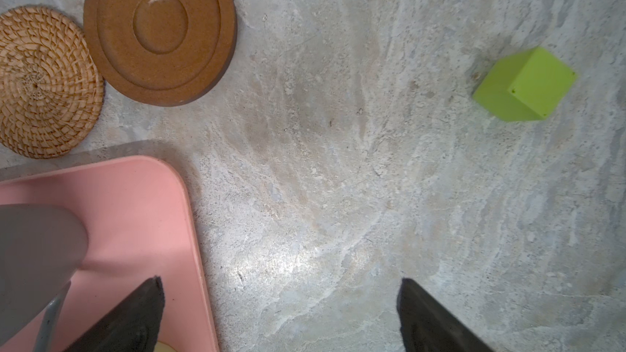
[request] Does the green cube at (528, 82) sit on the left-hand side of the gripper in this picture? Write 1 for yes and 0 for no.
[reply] 0
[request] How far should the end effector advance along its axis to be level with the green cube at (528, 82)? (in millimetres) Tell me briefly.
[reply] About 87 mm, forward only.
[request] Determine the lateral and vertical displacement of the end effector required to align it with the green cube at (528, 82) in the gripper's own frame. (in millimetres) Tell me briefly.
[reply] It's 149 mm to the right and 54 mm up.
